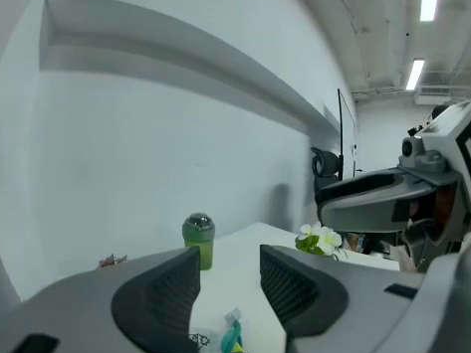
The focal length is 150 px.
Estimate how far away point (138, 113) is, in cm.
42.3
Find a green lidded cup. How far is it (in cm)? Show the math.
Position in the image: (197, 240)
Endpoints: (184, 241), (213, 241)
Apparent size = 213 - 184 = 29 px
Physical size ≈ 7.3 cm
Depth = focal length · physical size / apparent size = 150 · 7.3 / 29 = 37.8 cm
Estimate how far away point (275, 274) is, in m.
0.075
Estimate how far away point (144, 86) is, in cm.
42.2
